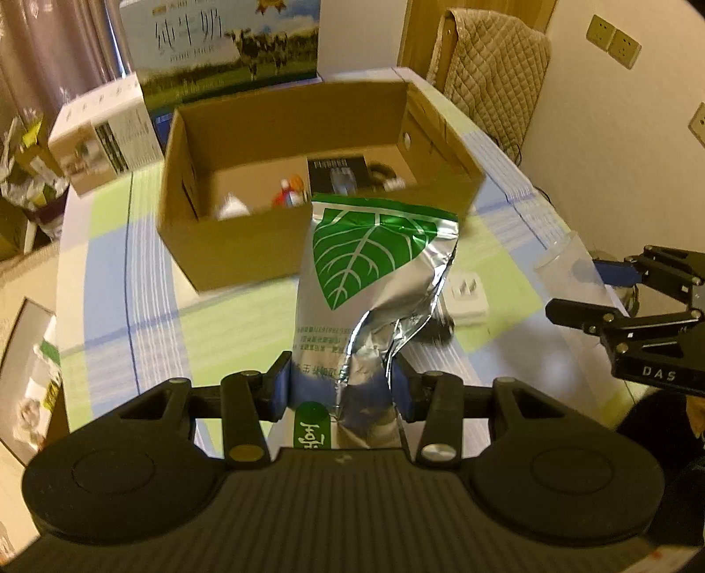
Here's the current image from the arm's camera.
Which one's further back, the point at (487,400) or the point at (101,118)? point at (101,118)
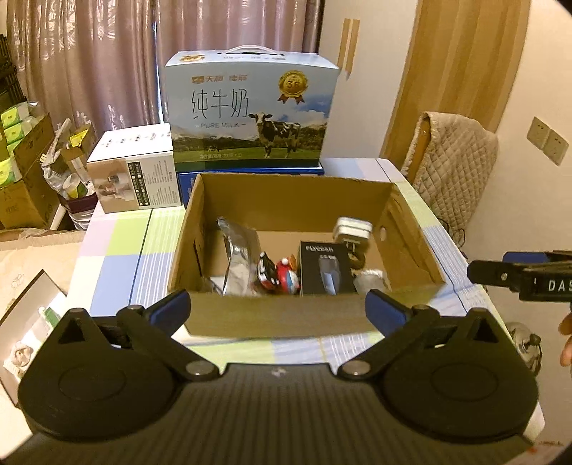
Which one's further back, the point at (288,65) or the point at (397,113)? point at (397,113)
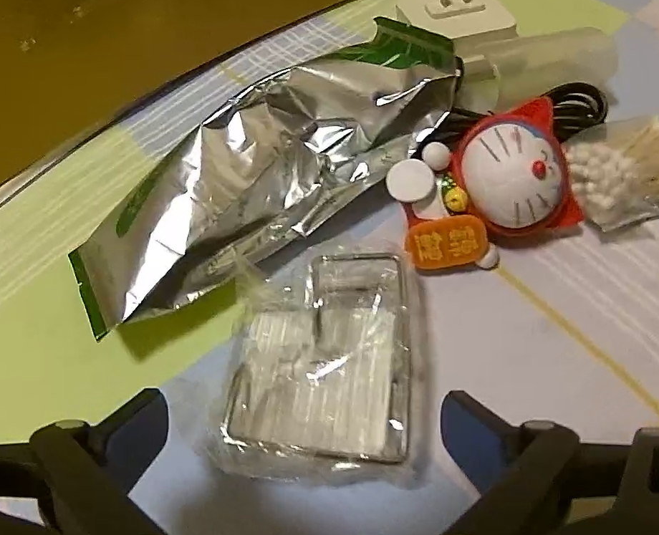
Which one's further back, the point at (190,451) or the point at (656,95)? point at (656,95)
